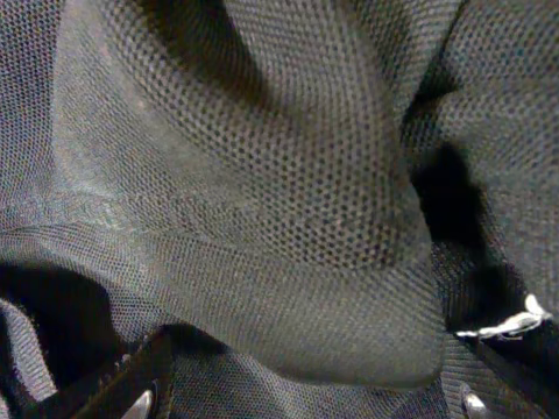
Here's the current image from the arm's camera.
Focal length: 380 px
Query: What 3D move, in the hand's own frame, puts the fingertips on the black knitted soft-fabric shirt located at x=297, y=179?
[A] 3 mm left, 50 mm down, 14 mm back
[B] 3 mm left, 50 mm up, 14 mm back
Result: B
